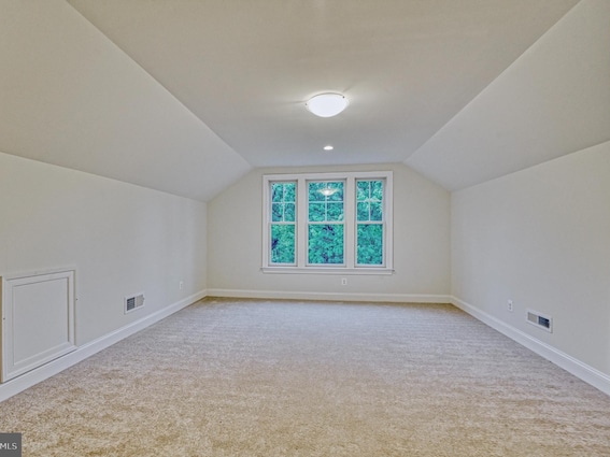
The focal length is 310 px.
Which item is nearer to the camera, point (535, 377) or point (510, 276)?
point (535, 377)

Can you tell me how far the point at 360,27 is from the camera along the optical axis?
5.87 feet

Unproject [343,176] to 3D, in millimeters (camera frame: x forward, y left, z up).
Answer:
(5529, -680, 921)

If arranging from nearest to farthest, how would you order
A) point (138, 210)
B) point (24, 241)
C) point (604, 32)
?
point (604, 32) < point (24, 241) < point (138, 210)

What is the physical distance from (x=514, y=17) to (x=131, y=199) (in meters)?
3.80

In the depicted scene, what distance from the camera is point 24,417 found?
1924mm

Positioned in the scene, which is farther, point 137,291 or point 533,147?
point 137,291

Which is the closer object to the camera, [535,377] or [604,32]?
[604,32]

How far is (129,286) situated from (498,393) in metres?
3.80

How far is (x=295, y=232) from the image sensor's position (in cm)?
572

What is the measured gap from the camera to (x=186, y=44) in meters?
1.90

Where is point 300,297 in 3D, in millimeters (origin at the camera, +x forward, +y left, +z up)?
(5537, 88, -1240)

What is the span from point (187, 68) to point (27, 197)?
1.62 metres

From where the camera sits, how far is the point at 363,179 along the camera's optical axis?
554 cm

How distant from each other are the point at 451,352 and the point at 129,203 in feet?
12.8

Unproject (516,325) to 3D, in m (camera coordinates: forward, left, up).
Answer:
(3.58, -2.38, -1.09)

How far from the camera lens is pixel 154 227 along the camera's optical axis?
4064 millimetres

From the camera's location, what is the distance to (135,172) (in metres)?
3.37

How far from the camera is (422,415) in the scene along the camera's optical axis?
208cm

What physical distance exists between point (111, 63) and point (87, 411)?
2337mm

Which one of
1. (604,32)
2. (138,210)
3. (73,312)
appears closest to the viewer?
(604,32)

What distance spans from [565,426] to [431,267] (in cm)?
345

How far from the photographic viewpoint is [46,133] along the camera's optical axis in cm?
218
